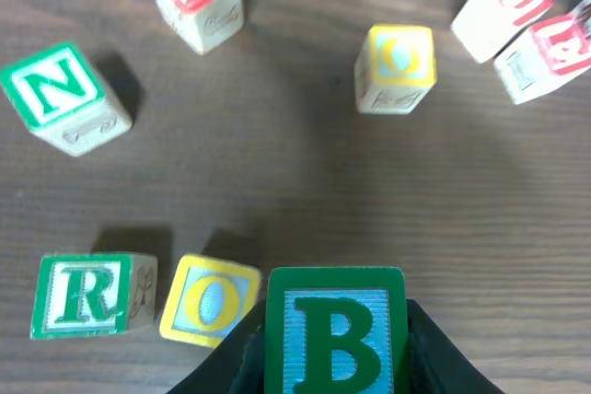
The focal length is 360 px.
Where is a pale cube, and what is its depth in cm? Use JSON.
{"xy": [396, 66], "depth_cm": 16.0}
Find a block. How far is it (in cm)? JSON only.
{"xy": [335, 332], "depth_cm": 7.5}
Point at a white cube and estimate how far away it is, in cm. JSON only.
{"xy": [547, 56], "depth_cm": 17.4}
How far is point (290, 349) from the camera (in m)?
0.075
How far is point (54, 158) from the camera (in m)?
0.158
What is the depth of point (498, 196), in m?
0.188
